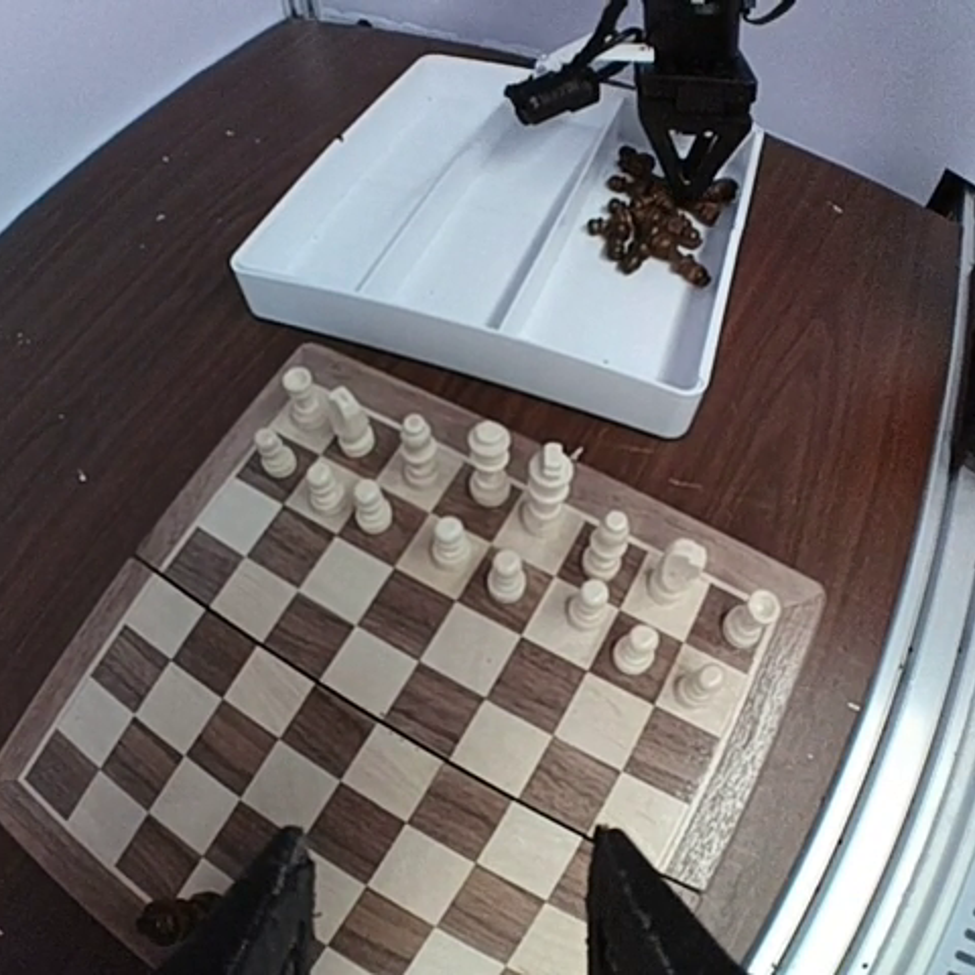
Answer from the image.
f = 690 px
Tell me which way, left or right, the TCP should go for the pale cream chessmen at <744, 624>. right
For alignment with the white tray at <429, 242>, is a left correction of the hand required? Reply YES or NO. YES
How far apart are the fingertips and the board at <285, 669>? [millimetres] 192 mm
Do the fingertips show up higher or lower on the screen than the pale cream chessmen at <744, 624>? lower
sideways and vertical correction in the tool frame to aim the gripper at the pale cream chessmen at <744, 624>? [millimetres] 119 mm to the right, 62 mm down
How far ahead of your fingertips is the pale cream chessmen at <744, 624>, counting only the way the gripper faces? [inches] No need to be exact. 6 in
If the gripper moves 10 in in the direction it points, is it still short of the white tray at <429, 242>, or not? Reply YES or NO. YES
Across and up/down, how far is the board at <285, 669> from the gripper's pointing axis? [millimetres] 68 mm to the left, 86 mm down
